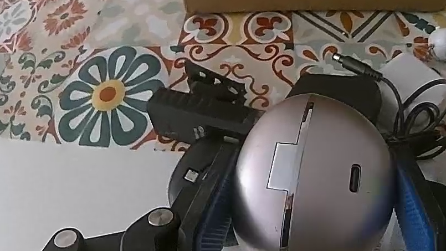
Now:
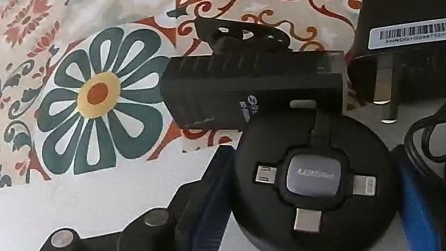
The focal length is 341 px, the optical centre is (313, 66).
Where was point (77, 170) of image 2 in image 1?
[81, 143]
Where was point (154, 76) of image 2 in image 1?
[149, 93]
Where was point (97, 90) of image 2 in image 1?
[108, 91]
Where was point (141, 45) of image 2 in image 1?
[145, 67]
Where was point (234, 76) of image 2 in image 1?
[193, 111]
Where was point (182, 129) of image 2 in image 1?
[157, 134]
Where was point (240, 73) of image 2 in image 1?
[197, 110]
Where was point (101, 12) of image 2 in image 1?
[123, 30]
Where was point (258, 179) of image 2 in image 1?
[187, 178]
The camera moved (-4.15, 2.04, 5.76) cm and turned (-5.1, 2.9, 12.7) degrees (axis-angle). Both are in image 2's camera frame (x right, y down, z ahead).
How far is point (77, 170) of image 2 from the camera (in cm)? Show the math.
In image 1: (81, 143)
Lens distortion: too large to triangulate
Estimated depth: about 12.3 cm
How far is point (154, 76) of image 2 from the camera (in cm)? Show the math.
In image 1: (149, 93)
Lens distortion: too large to triangulate
Estimated depth: about 15.5 cm
